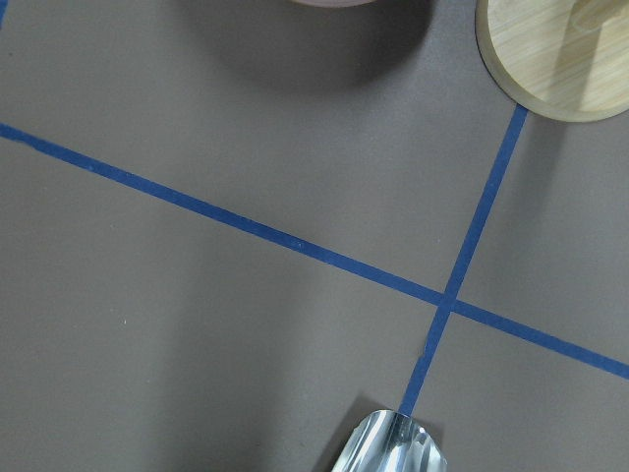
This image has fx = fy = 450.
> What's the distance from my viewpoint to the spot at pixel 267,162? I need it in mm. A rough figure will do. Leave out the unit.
343
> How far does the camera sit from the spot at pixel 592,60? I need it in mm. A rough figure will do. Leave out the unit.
330
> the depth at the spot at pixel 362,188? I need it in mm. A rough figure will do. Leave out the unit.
342
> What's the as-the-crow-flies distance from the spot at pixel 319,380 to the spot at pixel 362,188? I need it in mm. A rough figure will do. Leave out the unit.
147
